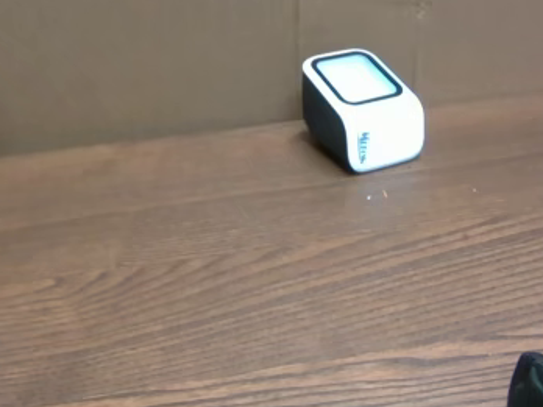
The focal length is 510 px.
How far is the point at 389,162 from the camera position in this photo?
0.513 meters

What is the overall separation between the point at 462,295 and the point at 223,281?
166 mm

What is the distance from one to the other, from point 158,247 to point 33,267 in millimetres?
102

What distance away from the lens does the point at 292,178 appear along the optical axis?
0.504 meters

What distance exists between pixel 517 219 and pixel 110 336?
0.333 meters

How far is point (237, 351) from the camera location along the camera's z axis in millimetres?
316

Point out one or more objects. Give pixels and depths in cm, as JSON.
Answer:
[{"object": "flat brown backdrop", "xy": [47, 28], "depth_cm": 53.6}]

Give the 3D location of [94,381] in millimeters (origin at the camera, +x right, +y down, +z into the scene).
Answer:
(-107, 108, 299)

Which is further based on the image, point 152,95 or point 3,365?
point 152,95

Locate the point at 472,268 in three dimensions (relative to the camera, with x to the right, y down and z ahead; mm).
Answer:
(144, 47, 378)

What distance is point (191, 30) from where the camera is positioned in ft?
1.848

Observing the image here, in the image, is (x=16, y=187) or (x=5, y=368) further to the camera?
(x=16, y=187)

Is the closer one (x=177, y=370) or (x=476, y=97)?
(x=177, y=370)

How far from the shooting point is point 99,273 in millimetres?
388

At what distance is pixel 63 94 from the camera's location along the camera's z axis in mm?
574

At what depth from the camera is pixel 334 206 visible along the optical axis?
45.8cm

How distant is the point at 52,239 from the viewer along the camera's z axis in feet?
1.408

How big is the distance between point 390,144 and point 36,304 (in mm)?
349
